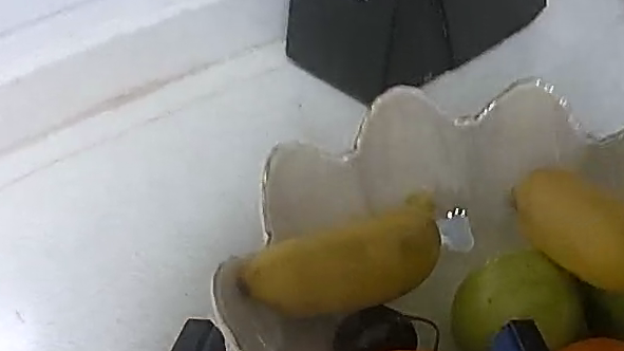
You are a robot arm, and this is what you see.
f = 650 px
If you ran a tape measure from the lens to each object, which of the black knife block at (x=404, y=2) or the banana at (x=375, y=260) would give the smaller reading? the banana
Sorting items by how far they are from the camera, farthest first, does the black knife block at (x=404, y=2) come after the banana at (x=375, y=260)? no
